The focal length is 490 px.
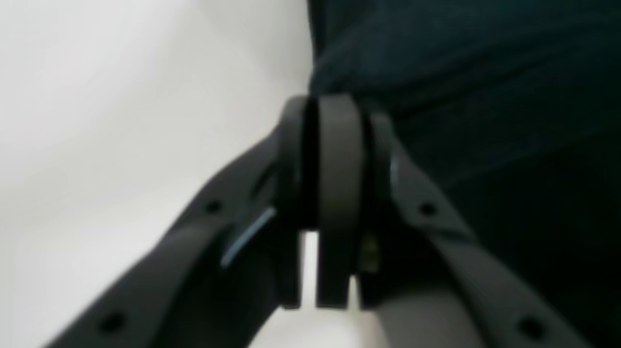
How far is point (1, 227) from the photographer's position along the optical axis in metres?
0.236

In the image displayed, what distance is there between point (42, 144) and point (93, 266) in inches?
2.46

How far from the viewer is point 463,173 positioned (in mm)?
194

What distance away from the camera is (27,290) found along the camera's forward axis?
0.770 ft

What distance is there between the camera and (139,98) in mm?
229

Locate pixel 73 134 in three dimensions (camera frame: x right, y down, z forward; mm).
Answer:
(-110, -19, 232)

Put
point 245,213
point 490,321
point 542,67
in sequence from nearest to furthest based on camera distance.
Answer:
point 490,321
point 245,213
point 542,67

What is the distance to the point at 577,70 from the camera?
19.4cm

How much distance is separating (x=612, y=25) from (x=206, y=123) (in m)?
0.176

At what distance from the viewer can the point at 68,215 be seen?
232mm

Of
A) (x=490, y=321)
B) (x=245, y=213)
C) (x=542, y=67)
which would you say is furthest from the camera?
(x=542, y=67)

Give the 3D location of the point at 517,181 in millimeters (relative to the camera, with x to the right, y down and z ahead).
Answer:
(82, 3, 194)

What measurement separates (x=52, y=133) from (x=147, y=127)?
0.047m

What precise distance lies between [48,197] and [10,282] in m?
0.045

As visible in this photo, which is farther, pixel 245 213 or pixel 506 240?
pixel 506 240

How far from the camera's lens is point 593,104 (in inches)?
7.67

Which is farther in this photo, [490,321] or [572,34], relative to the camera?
[572,34]

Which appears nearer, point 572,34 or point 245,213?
point 245,213

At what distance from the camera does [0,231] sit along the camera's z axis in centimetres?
23.6

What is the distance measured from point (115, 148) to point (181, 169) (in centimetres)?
3.3

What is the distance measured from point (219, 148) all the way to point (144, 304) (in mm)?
161

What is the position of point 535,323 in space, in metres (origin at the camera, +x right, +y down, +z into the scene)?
(0.029, 0.019, 0.064)

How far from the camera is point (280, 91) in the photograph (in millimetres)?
221
